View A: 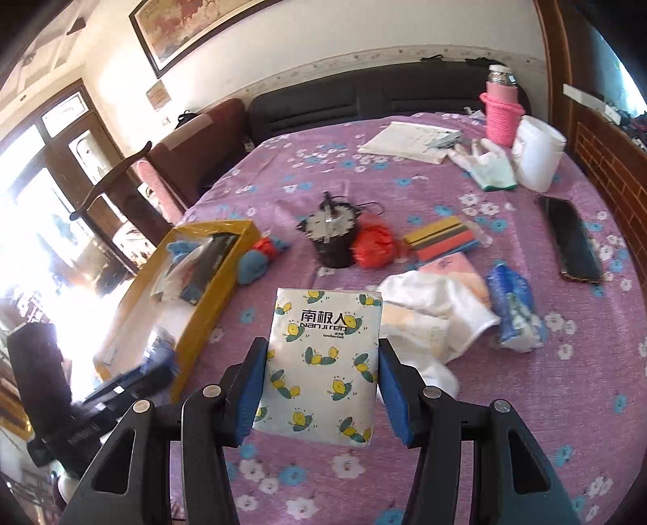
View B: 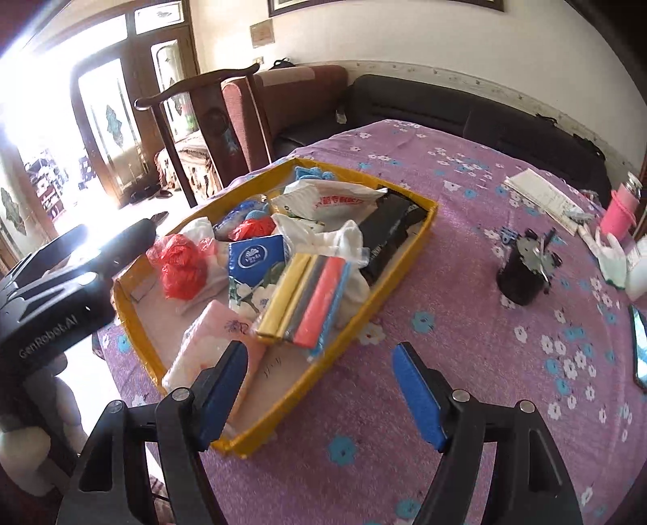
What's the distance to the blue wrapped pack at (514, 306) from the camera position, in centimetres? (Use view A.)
Its depth is about 15.7 cm.

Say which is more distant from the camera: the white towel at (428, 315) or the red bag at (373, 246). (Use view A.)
the red bag

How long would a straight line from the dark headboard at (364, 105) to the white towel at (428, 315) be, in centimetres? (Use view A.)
Best guess: 145.3 cm.

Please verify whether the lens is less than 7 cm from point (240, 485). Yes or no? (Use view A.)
No.

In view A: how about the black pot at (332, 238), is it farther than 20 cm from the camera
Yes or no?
Yes.

